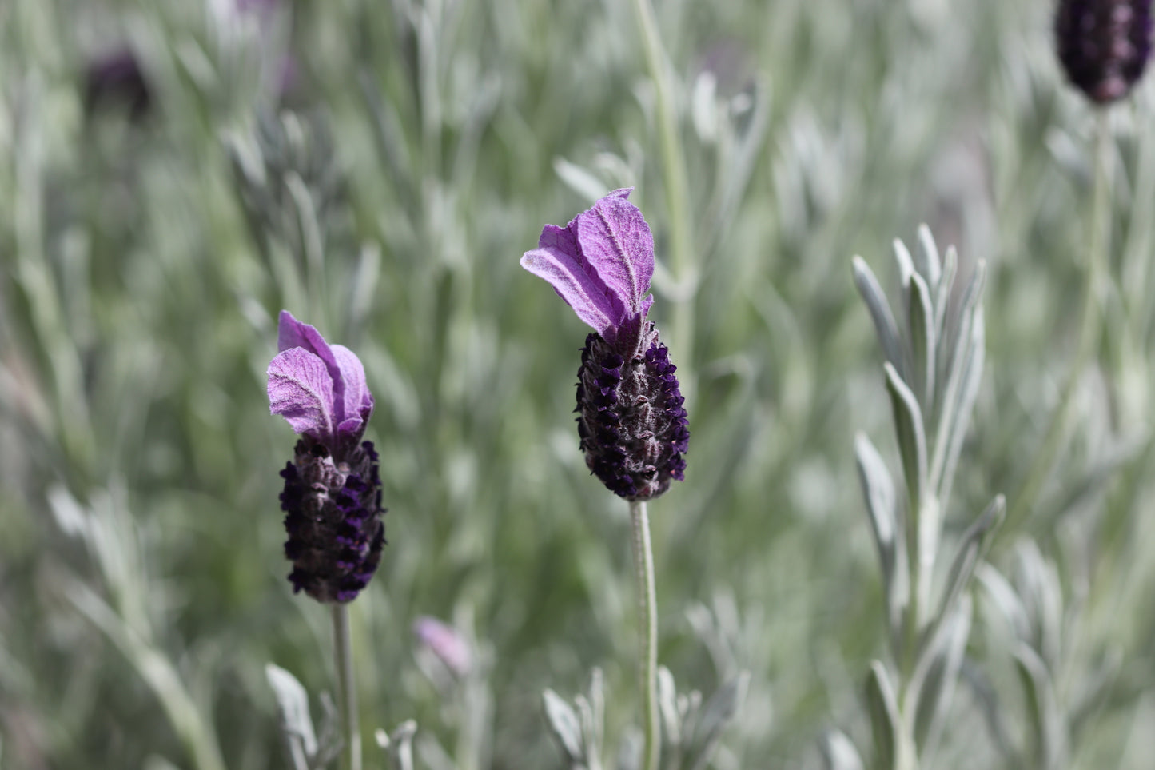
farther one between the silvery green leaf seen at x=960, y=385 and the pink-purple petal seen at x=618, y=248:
The silvery green leaf
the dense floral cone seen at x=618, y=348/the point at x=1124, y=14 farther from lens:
The point at x=1124, y=14
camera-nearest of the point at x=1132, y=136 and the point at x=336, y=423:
The point at x=336, y=423
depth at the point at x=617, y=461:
8 inches
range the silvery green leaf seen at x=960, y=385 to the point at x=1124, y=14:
4 inches
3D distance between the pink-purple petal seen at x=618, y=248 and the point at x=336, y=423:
2 inches
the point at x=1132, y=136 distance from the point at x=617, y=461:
8 inches
